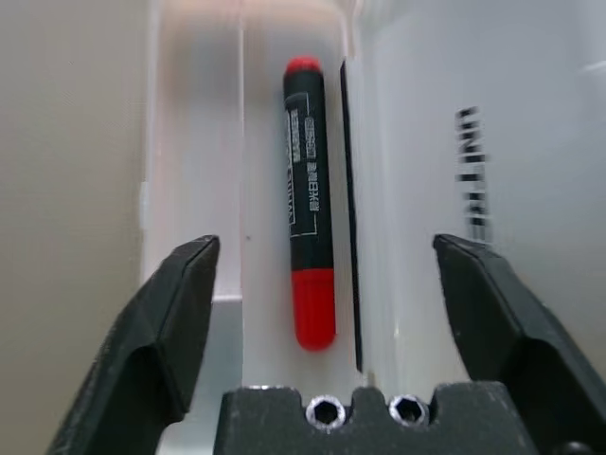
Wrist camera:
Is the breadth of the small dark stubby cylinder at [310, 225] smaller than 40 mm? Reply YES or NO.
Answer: YES
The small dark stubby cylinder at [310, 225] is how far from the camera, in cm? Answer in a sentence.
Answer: The camera is separated from the small dark stubby cylinder at [310, 225] by 14.7 cm.
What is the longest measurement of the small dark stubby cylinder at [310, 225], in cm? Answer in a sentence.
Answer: The maximum extent of the small dark stubby cylinder at [310, 225] is roughly 12.5 cm.
